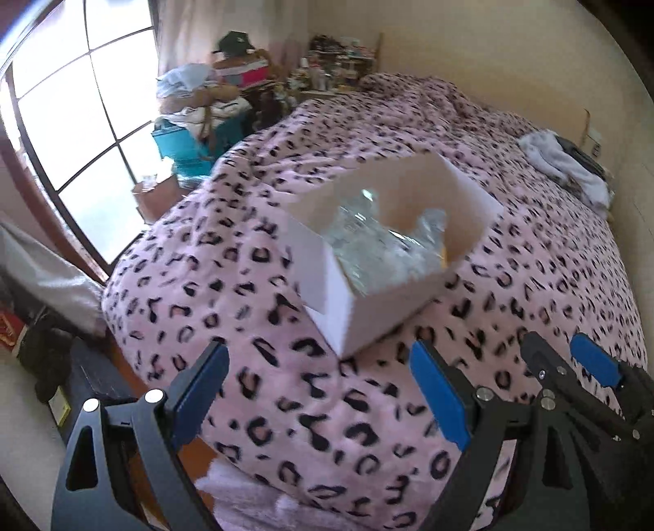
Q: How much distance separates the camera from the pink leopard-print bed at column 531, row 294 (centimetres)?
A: ~33.7 cm
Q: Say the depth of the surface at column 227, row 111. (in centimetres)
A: ~84.9 cm
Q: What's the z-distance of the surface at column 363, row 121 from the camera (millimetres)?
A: ~789 mm
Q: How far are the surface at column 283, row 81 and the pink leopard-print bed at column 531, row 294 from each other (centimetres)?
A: ~170.2 cm
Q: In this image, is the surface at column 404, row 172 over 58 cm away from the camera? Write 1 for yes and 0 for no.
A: 0
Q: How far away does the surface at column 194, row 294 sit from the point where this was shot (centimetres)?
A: ~36.3 cm
